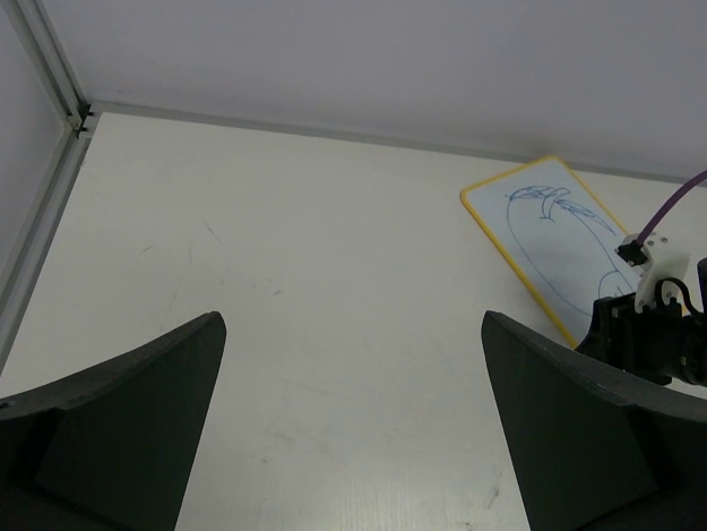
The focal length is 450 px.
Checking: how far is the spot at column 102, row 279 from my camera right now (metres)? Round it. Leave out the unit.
0.50
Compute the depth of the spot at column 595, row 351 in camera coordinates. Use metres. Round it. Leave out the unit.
0.46
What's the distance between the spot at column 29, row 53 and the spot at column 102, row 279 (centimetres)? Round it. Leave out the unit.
29
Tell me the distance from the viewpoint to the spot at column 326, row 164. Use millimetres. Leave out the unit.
631
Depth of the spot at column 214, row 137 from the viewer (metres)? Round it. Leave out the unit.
0.62
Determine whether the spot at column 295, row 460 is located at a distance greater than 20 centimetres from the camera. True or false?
true
